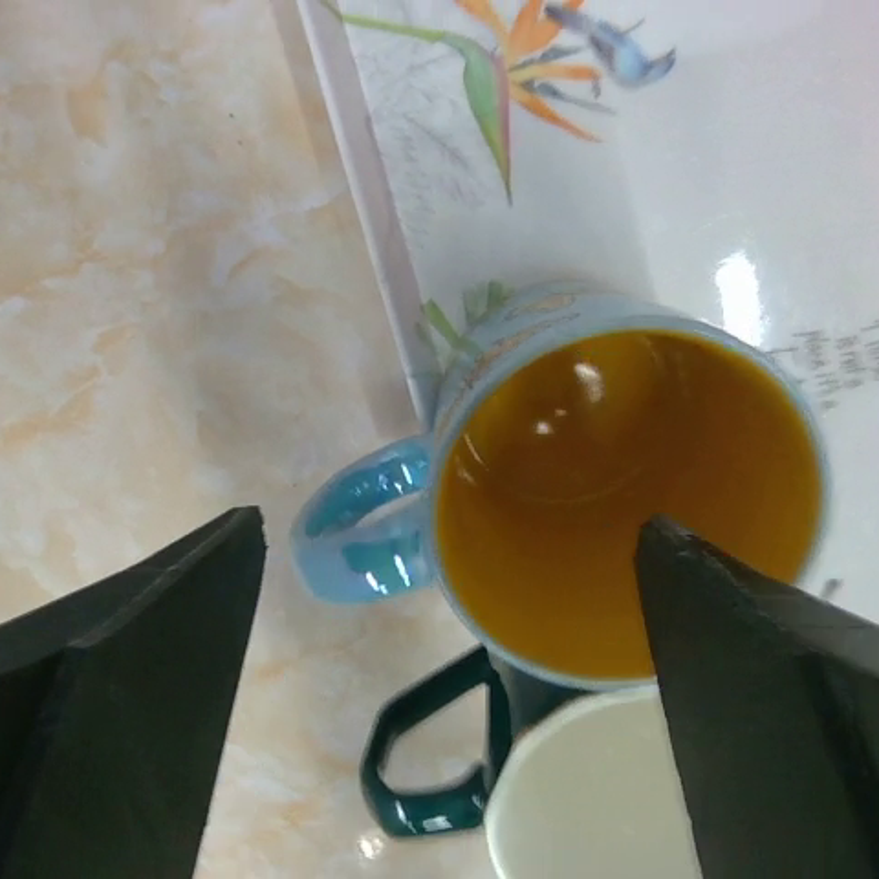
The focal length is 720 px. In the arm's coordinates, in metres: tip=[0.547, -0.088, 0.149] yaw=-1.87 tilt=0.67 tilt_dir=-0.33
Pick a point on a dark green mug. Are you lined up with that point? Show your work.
Dark green mug: pixel (522, 700)
Going straight down, the gripper lands at: (444, 532)
Gap right in the picture ≈ 0.020 m
Gap up in the picture ≈ -0.050 m
Picture right, in the arm's axes = (cos(yaw), sin(yaw)) = (cos(-1.87), sin(-1.87)) = (-0.295, -0.956)
Picture up, in the arm's axes = (-sin(yaw), cos(yaw)) = (0.956, -0.295)
Move = gap right × picture right + gap up × picture up = 0.020 × (-0.295, -0.956) + (-0.050) × (0.956, -0.295) = (-0.054, -0.004) m
Target = tip + move = (0.547, -0.088) + (-0.054, -0.004) = (0.493, -0.092) m
Length of the move = √((-0.054)² + (-0.004)²) = 0.054 m
Lined up (within 0.02 m)? 0.054 ≥ 0.02, so no
